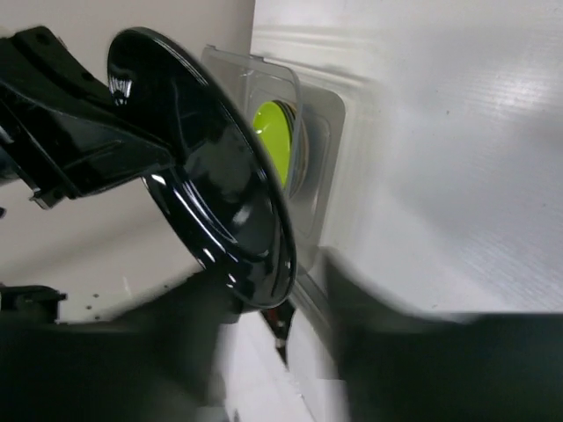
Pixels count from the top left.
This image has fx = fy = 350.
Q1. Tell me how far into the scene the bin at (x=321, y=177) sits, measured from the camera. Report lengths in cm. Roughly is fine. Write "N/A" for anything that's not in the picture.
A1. Around 48 centimeters.

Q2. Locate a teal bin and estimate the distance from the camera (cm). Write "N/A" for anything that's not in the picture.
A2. N/A

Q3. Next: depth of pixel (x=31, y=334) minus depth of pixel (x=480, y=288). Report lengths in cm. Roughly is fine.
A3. Around -22 centimeters.

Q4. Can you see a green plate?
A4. Yes.

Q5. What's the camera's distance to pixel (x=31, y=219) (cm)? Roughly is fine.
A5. Around 69 centimeters.

